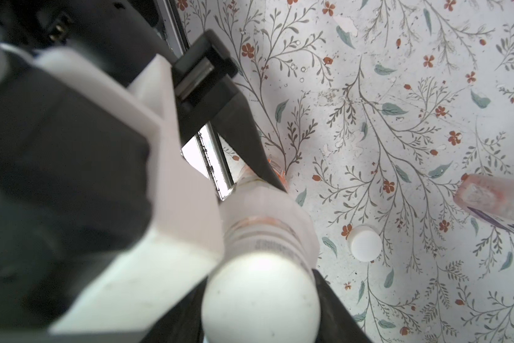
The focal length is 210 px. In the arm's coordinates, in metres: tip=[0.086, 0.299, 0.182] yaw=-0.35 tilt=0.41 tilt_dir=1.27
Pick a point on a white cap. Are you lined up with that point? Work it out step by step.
White cap: pixel (364, 239)
Where the gripper would land: (257, 282)
Offset right in the picture ≈ 0.132 m
Offset up in the picture ≈ -0.042 m (measured in the arm's xy plane; from this camera angle, the point appears above the landing spot)
Picture right, in the arm's axes = (cos(yaw), sin(yaw)) = (cos(-0.35), sin(-0.35)) = (0.939, -0.343)
Picture up, in the arm's axes = (-sin(yaw), cos(yaw)) = (0.343, 0.939)
Move = offset right × picture right + offset up × picture up = 0.132 × (0.939, -0.343) + (-0.042) × (0.343, 0.939) = (0.110, -0.085) m
Goal = tip + move = (0.086, 0.299) + (0.110, -0.085) = (0.196, 0.214) m
Length of the move = √(0.110² + (-0.085)²) = 0.139 m
Lined up (within 0.02 m)? 0.139 ≥ 0.02, so no
